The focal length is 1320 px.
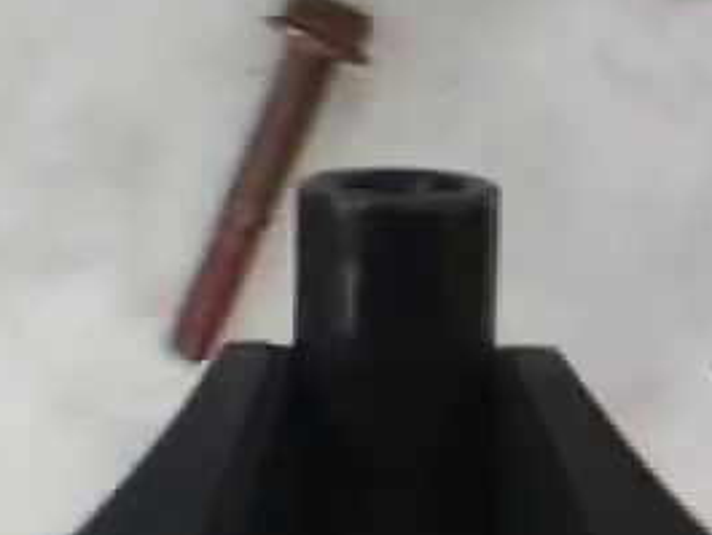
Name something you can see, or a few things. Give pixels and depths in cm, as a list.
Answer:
- black sleeve (398, 267): 11.0 cm

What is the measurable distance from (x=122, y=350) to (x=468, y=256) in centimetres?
15.1

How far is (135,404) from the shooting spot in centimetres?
25.3

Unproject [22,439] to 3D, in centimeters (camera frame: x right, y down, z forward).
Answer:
(-6.2, 3.1, 25.5)

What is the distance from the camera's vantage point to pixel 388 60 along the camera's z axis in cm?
24.0

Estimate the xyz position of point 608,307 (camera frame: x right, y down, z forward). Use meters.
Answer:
(0.047, 0.007, 0.247)

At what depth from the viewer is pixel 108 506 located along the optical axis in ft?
0.297

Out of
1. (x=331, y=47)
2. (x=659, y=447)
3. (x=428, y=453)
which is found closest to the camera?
(x=428, y=453)

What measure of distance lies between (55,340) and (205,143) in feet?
0.151

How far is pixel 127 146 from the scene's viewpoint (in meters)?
0.245

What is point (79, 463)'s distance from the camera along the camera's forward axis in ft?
0.838

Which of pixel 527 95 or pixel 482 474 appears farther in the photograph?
pixel 527 95

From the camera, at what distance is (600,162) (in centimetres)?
24.3

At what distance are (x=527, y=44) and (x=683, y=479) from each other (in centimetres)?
8.5

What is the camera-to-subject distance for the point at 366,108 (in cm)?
24.2

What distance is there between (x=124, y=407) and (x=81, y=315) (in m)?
0.019

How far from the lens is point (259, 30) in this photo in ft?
0.787

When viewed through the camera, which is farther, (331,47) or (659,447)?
(659,447)
